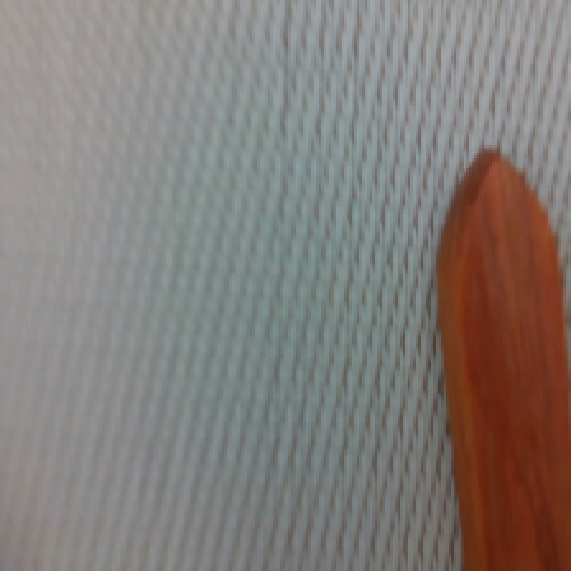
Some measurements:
depth of the brown handle near (503, 383)	0.10 m
measured depth of the woven mat near (192, 256)	0.10 m
camera range to the spot at pixel (312, 184)	0.10 m
measured depth of the spot at pixel (172, 187)	0.10 m
estimated depth of the spot at pixel (383, 189)	0.10 m
distance from the spot at pixel (551, 495) to the spot at pixel (335, 460)	0.03 m
depth reading for the spot at pixel (398, 391)	0.10 m
